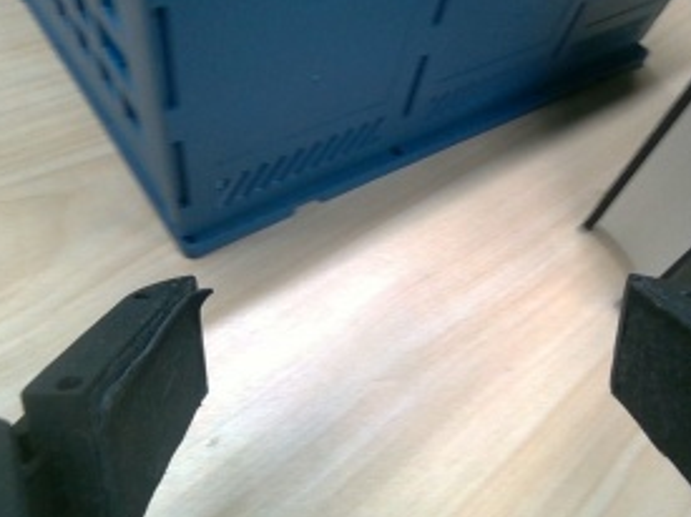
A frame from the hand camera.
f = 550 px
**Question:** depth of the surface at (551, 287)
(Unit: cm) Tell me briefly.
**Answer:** In camera coordinates, the surface at (551, 287) has a depth of 19.0 cm.

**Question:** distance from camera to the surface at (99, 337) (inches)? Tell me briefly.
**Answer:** The camera sees the surface at (99, 337) at a depth of 3.0 in.

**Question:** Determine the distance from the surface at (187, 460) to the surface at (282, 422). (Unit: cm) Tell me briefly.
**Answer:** The distance from the surface at (187, 460) to the surface at (282, 422) is 2.6 cm.

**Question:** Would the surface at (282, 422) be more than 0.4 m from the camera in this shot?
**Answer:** No

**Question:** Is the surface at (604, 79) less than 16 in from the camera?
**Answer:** Yes

